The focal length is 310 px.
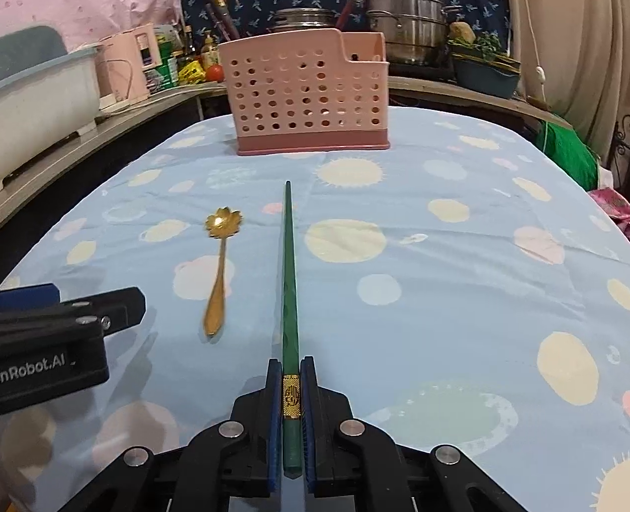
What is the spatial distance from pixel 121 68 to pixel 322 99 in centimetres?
69.8

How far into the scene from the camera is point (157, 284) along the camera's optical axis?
0.602ft

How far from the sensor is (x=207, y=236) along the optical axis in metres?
0.22

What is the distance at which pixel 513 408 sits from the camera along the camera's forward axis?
0.10m

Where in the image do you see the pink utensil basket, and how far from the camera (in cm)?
[308,101], 31.8 cm

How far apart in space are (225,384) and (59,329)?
81 millimetres

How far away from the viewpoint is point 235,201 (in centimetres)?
26.1

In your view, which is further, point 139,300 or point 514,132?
point 514,132

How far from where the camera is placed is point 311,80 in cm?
29.9

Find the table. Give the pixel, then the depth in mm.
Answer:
[464,278], 170 mm

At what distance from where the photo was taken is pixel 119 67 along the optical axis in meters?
0.60

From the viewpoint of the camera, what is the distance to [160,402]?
0.12 m

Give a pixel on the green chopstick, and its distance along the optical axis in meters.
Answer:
(289, 278), 0.169 meters

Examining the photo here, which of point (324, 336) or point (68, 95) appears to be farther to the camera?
point (68, 95)

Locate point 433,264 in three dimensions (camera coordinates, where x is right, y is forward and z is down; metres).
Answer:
(0.073, 0.181, 0.004)

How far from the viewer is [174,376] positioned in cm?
12.9

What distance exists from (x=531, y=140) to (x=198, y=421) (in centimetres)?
118.3

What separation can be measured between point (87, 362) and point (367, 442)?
8.1 centimetres

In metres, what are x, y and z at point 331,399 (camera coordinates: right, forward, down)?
(0.005, 0.085, 0.043)

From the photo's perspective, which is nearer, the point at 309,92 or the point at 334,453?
the point at 334,453
